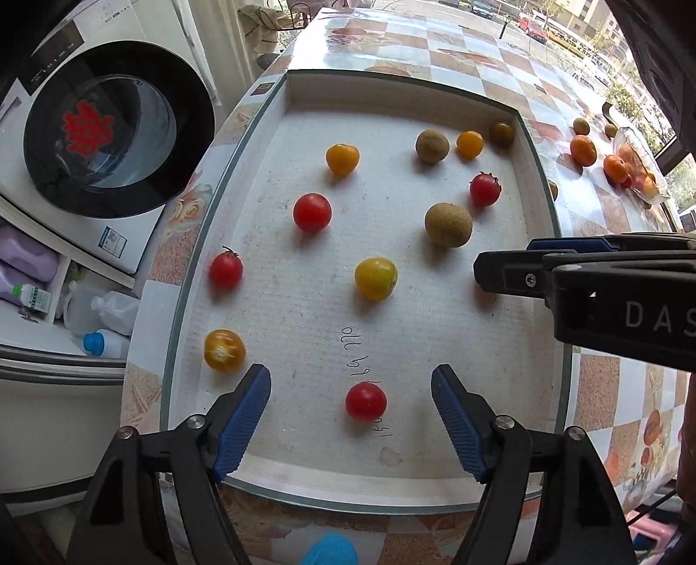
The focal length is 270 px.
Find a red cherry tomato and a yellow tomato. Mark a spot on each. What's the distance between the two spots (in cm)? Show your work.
Red cherry tomato: pixel (312, 208), depth ≈ 14.1 cm
Yellow tomato: pixel (375, 275), depth ≈ 13.1 cm
Gap across the image ≈ 5.0 cm
Depth gap = 14.1 - 13.1 = 1.0 cm
Straight-line distance = sqrt(gap across the image^2 + depth gap^2) = sqrt(5.0^2 + 1.0^2) = 5.1 cm
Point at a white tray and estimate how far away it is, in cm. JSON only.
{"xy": [296, 310], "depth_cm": 14.5}
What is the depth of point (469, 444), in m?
0.070
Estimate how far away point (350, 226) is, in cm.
15.8
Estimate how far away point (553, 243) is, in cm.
11.4
